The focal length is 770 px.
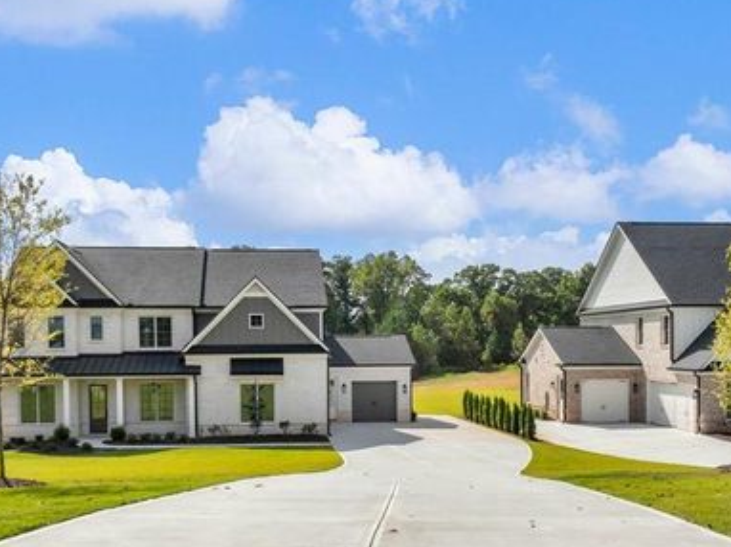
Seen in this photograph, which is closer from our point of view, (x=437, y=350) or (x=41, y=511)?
(x=41, y=511)

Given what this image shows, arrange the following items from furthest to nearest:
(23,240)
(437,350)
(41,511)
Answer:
(437,350) → (23,240) → (41,511)

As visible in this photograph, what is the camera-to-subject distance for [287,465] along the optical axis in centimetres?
2307

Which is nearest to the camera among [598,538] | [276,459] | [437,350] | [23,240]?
[598,538]

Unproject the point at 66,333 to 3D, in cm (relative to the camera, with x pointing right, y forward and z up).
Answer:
(-1333, 3398, -271)

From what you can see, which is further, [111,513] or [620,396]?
[620,396]

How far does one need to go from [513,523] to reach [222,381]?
73.2 feet

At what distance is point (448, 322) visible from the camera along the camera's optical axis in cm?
7812

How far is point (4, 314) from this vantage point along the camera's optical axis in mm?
19933

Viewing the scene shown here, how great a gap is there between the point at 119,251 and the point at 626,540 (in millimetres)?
31915

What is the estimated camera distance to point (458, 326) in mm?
77984

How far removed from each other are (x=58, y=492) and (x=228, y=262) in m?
23.5

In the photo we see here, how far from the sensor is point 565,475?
2039 centimetres

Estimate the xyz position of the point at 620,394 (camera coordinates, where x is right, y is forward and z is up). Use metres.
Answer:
(13.08, 39.63, -6.28)

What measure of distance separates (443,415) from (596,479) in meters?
26.5

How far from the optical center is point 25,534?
11.4m

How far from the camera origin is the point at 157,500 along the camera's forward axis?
14.8m

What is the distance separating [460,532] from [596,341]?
3154cm

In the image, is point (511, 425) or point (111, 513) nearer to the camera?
point (111, 513)

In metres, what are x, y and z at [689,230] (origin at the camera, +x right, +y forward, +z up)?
(17.22, 41.99, 2.19)

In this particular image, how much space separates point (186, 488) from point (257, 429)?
16231 mm

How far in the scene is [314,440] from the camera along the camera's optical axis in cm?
3184

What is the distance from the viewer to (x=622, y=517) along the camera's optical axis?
42.5 feet
